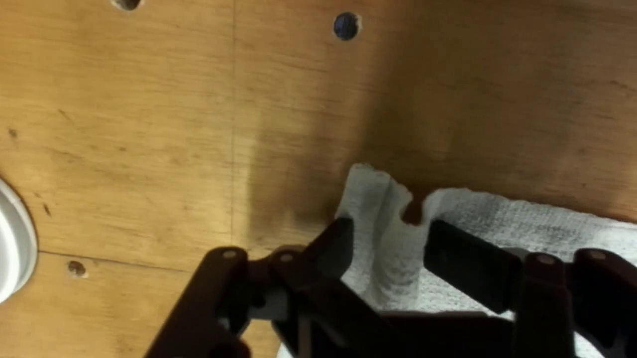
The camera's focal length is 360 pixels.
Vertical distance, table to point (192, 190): 0.0 in
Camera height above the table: 5.6 in
